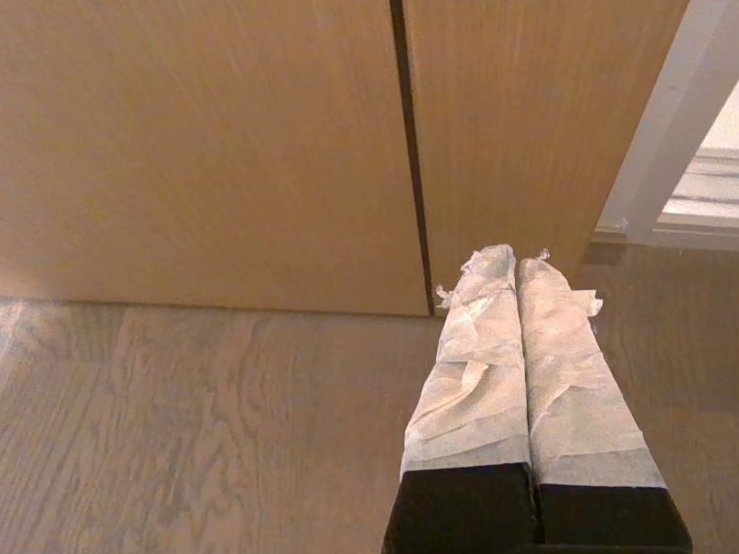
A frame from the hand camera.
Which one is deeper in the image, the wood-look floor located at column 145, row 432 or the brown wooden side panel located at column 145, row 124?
wood-look floor

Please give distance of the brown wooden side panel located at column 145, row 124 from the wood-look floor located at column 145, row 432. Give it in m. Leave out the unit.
0.436

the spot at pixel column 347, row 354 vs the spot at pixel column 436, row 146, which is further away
spot at pixel column 347, row 354

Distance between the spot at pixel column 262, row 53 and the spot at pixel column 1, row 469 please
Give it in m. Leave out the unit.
0.649

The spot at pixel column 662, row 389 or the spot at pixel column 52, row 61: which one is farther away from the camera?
spot at pixel column 662, row 389

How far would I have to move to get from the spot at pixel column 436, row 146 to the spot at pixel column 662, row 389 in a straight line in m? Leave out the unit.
0.462

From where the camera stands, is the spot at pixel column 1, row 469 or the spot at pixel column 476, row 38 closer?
spot at pixel column 476, row 38

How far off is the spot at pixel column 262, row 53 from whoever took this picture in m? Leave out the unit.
0.377

